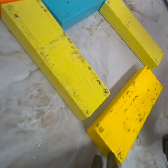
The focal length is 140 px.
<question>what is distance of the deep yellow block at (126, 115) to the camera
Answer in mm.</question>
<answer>The deep yellow block at (126, 115) sits about 109 millimetres away.</answer>
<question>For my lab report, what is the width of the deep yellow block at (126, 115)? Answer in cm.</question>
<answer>That'd be about 3.2 centimetres.</answer>
